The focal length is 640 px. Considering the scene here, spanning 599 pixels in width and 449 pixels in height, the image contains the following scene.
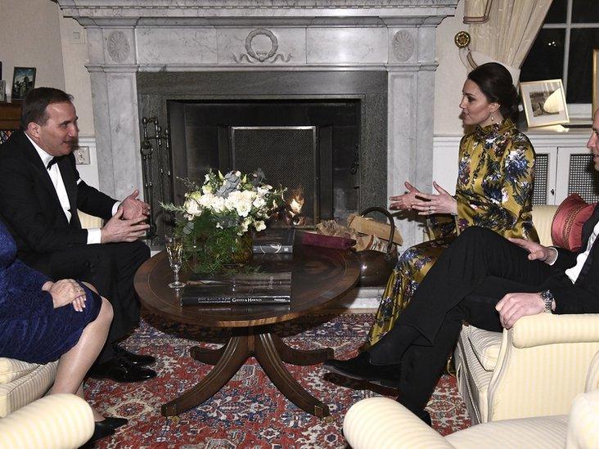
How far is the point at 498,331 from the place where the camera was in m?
2.28

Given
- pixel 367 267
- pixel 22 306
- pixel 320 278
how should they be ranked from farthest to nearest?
pixel 367 267 → pixel 320 278 → pixel 22 306

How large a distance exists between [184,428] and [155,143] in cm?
222

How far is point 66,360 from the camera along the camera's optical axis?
2.26 metres

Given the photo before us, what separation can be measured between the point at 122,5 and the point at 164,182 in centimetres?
114

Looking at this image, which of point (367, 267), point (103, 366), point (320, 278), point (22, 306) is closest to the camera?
point (22, 306)

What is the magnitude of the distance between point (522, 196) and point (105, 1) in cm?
260

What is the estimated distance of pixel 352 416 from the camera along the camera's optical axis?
1.36m

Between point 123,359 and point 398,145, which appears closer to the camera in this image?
point 123,359

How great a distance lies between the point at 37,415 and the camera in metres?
1.40

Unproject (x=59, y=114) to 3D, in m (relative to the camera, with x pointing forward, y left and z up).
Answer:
(2.81, 1.06, 0.48)

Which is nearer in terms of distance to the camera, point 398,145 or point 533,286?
point 533,286

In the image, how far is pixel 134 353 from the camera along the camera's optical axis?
10.3ft

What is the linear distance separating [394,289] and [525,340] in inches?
38.4

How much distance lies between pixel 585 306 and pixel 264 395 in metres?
1.34

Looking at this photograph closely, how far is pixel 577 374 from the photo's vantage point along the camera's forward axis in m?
2.00

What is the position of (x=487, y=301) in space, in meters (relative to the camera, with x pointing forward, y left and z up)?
(2.28, -0.67, -0.27)

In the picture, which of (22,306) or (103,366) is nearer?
(22,306)

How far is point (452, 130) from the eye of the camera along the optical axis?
13.3 ft

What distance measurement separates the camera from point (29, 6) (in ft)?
13.8

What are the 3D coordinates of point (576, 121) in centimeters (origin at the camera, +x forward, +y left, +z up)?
(425, -184, 68)

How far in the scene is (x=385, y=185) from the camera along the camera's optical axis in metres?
4.11

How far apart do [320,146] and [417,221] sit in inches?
33.1
